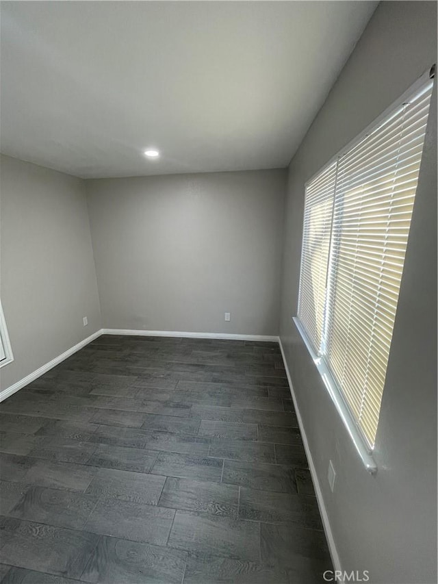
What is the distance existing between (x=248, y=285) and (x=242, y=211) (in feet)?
3.48

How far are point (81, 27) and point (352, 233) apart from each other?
1433mm

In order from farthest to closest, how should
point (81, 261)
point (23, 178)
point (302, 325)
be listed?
point (81, 261) → point (23, 178) → point (302, 325)

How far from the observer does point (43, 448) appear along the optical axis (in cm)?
184

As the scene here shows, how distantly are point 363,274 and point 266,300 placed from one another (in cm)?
256

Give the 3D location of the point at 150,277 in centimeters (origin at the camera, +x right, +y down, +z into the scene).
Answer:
(-110, -23, 371)

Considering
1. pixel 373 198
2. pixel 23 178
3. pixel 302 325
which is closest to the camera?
pixel 373 198

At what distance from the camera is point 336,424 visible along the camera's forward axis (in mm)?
1192

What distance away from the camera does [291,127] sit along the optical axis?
184 centimetres

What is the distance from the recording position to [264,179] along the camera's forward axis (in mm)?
3166

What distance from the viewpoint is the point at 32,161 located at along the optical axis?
103 inches

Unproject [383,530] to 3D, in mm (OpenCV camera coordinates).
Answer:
(540, 784, 760)

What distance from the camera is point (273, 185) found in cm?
317

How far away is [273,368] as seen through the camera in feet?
9.48

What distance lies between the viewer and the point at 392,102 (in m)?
0.77

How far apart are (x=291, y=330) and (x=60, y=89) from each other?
2.63 m

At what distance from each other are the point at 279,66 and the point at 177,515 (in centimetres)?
252

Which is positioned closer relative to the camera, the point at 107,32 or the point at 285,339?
the point at 107,32

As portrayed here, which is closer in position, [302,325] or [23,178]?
[302,325]

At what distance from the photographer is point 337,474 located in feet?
3.81

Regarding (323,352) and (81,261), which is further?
(81,261)

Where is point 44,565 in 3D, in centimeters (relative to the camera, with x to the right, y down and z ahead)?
(-89, 139, 118)

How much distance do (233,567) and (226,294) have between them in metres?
2.78
